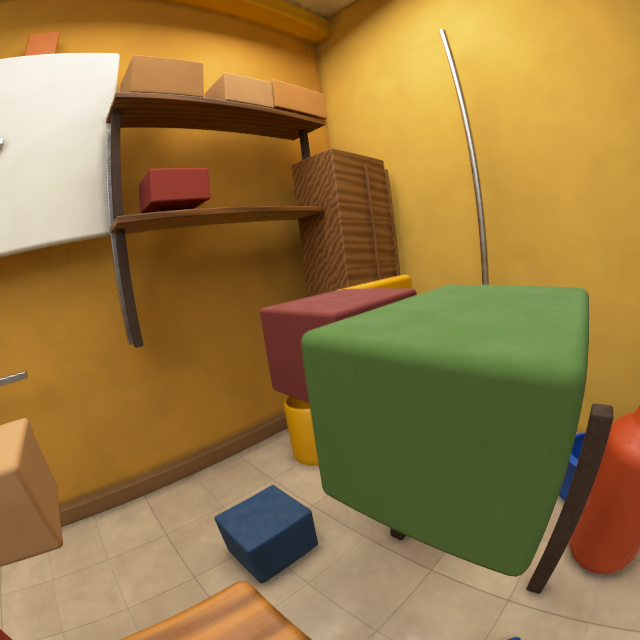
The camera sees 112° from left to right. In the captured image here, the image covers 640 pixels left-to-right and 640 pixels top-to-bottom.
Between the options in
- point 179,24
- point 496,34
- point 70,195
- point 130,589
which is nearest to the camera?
point 130,589

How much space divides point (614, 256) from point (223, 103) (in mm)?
2061

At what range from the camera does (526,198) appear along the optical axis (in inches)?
56.61

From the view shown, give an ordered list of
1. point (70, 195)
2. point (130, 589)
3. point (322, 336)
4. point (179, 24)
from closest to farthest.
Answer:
1. point (322, 336)
2. point (130, 589)
3. point (70, 195)
4. point (179, 24)

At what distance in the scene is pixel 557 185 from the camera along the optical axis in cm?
128.9

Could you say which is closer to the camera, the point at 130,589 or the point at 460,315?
the point at 460,315

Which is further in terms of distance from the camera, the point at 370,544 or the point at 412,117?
the point at 412,117

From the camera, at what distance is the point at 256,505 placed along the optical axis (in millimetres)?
1115

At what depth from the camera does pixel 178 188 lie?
1217 mm

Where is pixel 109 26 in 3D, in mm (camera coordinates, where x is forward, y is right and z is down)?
(1053, -1219, -1699)

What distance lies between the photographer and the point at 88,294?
1293 millimetres

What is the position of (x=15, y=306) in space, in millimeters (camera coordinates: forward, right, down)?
(1033, -1389, -62)

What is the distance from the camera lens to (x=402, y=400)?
0.683ft

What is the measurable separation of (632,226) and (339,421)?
179.9cm

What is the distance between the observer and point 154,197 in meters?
1.150

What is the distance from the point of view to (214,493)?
148.8 centimetres

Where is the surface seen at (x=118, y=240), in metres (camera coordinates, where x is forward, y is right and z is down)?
(1.126, -0.816, -0.322)

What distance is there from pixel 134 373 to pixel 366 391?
5.264ft

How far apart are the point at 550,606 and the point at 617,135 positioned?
2.027m

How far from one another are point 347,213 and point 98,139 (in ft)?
4.406

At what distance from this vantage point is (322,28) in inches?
74.75

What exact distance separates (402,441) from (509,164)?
1.838 meters

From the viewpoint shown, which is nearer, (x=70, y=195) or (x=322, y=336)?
(x=322, y=336)
